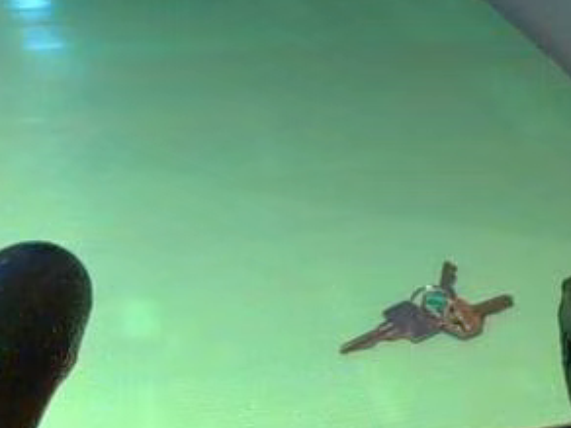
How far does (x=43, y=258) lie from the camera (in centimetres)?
9.3

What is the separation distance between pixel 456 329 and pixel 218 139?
0.208 meters

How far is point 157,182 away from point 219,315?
119 millimetres

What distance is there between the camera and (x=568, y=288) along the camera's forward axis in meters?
0.100

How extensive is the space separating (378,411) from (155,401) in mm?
95

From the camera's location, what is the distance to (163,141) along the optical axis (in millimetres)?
506

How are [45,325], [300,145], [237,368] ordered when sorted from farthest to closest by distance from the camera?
[300,145], [237,368], [45,325]

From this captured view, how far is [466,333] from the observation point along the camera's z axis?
37.8 centimetres

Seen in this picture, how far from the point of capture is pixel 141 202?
1.483 feet

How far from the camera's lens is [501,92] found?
1.899ft

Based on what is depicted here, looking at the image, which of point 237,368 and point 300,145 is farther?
point 300,145

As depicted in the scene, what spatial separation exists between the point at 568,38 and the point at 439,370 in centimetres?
36.2

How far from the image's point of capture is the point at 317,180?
0.477m

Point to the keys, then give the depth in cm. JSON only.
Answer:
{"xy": [431, 319], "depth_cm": 38.4}

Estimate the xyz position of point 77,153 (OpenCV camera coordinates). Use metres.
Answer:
(-0.129, -0.038, 0.491)

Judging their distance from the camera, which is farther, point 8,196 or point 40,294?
point 8,196

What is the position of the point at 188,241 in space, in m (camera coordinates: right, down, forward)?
(-0.052, 0.015, 0.425)

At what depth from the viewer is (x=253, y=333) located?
1.225 ft
